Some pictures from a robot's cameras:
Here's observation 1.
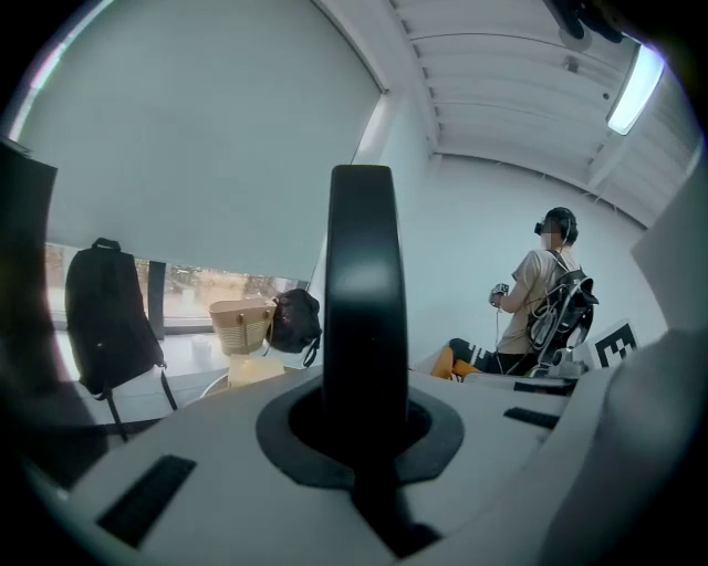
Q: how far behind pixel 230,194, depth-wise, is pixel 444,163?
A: 1.23 m
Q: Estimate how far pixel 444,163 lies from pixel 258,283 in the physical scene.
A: 2.68 m
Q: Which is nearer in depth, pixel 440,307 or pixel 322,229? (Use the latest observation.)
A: pixel 322,229
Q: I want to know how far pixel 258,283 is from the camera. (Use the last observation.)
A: 1.23 m
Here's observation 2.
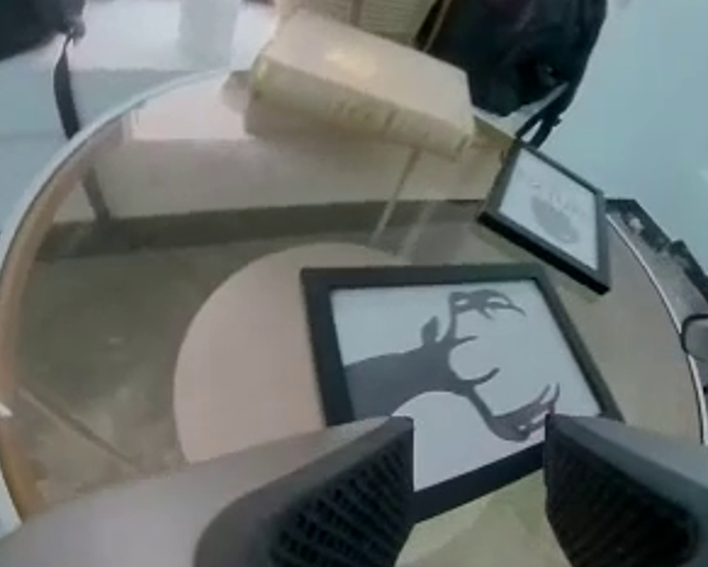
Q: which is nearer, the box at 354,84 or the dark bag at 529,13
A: the box
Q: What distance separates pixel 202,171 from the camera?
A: 0.29 m
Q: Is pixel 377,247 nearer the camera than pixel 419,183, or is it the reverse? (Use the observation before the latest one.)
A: pixel 377,247
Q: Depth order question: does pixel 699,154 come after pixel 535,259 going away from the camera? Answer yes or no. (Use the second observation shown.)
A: yes
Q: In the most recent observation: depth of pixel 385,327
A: 0.23 m
